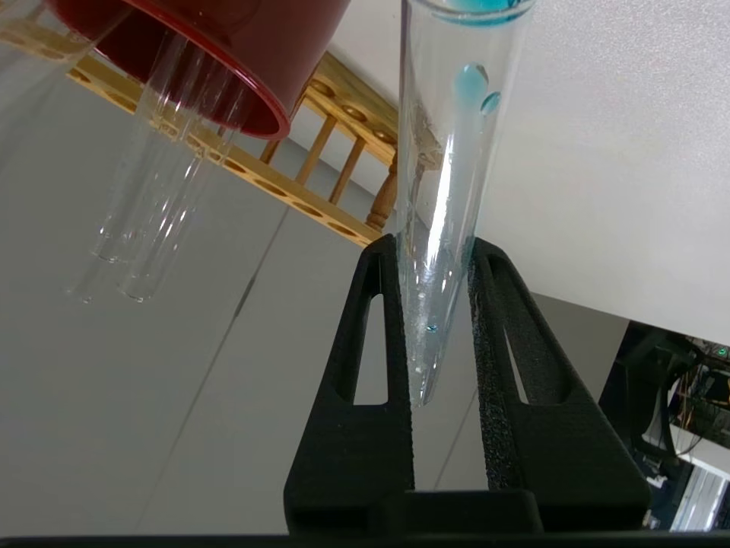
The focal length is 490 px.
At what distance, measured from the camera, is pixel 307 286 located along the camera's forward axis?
59.1 cm

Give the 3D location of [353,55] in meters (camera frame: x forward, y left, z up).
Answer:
(0.287, 0.007, 0.128)

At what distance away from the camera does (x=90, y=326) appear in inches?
18.85

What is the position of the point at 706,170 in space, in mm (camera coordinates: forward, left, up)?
(229, -168, 51)

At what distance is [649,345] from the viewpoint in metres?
2.165

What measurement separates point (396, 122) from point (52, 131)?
30.0cm

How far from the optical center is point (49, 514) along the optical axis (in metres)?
0.492

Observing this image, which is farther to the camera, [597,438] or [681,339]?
[681,339]

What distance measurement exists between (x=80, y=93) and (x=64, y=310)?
194mm

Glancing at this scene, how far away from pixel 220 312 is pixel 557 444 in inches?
19.88

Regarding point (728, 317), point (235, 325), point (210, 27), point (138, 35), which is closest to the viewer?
point (210, 27)

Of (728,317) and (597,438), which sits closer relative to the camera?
(597,438)

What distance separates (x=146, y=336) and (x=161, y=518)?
0.207 metres

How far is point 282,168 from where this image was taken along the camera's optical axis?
1.783 ft

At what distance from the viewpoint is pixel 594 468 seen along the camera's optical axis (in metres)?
0.068

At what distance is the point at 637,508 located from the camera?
0.063m

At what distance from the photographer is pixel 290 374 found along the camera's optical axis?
59.8cm

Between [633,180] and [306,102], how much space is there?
223 mm

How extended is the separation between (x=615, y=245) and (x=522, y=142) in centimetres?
15.0

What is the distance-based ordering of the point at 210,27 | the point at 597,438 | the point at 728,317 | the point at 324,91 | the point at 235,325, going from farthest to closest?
the point at 235,325, the point at 728,317, the point at 324,91, the point at 210,27, the point at 597,438

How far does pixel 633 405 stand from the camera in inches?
86.89

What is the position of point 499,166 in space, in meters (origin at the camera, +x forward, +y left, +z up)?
(0.344, -0.096, 0.077)
